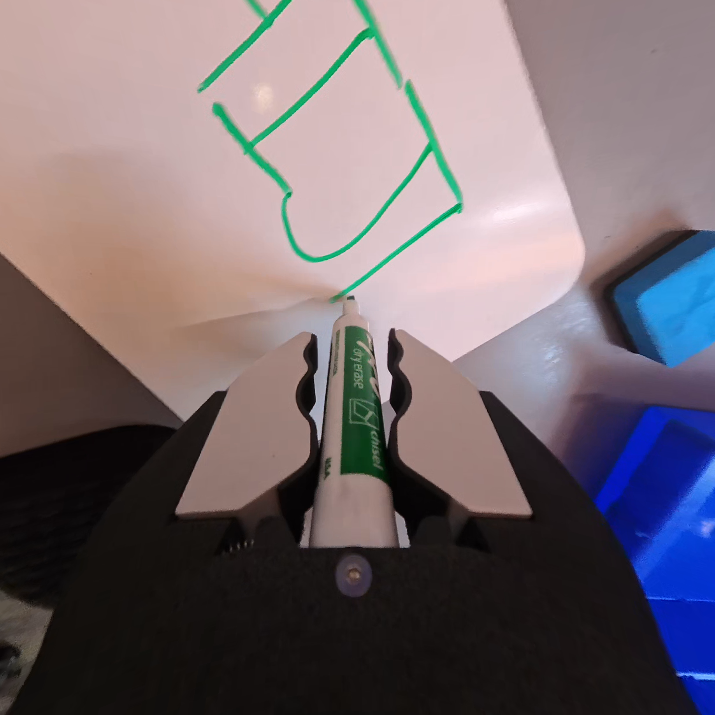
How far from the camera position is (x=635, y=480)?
0.18 meters

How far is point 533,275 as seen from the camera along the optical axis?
0.526 ft

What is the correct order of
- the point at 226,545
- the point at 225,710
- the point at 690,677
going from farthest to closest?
1. the point at 690,677
2. the point at 226,545
3. the point at 225,710

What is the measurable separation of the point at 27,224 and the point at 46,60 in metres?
0.07

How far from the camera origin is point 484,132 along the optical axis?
13.4 cm

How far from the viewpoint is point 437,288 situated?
0.528 ft

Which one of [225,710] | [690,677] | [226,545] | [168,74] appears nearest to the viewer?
[225,710]

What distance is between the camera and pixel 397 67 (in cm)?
12.4

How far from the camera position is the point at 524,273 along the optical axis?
0.16 metres

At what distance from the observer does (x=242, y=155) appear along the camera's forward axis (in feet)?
0.44

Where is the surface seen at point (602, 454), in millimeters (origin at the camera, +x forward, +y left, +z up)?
(213, -164, -65)

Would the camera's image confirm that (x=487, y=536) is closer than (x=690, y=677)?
Yes

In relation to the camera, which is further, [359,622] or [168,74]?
[168,74]

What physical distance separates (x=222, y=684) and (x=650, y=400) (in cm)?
25.4

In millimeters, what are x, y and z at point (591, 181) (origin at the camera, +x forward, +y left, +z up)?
(144, -107, 81)

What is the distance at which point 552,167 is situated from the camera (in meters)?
0.14

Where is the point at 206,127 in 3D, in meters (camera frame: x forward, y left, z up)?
(0.129, 0.063, 0.096)

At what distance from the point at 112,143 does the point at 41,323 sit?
9.8 cm

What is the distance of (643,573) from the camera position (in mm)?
183

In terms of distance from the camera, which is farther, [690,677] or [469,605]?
[690,677]

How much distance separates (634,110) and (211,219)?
190mm

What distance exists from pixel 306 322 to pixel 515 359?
120mm

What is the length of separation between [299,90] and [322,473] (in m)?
0.14
